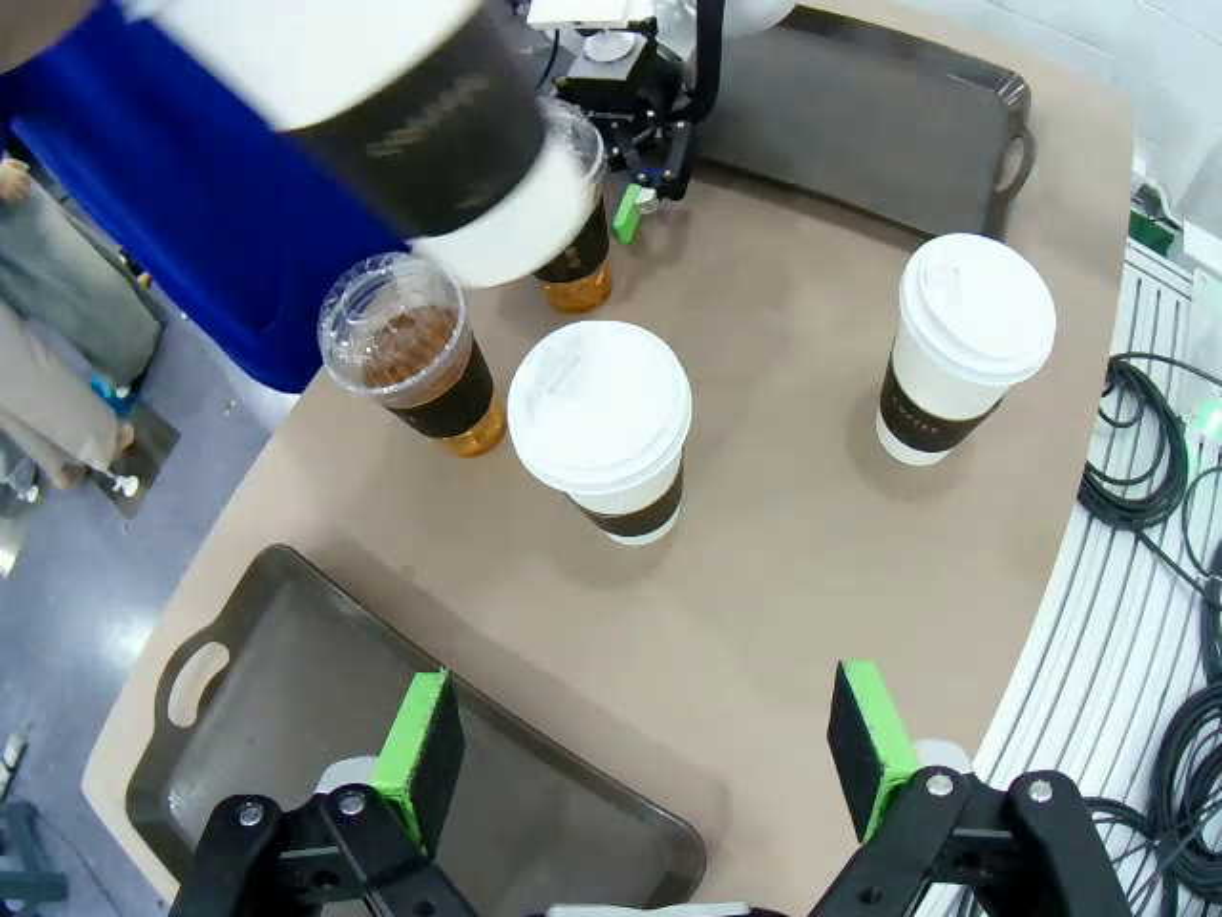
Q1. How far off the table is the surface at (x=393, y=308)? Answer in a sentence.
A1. Its height is 0.167 metres.

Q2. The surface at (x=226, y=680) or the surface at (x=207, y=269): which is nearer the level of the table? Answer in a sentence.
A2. It's the surface at (x=226, y=680).

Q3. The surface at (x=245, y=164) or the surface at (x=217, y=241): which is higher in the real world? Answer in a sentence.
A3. The surface at (x=245, y=164) is higher.

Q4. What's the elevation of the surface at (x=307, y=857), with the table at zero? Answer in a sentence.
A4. Its height is 0.362 metres.

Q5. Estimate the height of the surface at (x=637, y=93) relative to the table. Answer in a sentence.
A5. Its height is 0.137 metres.

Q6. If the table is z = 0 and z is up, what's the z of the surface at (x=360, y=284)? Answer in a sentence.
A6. Its height is 0.177 metres.

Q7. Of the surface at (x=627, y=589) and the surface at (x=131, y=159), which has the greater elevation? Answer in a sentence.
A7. It's the surface at (x=131, y=159).

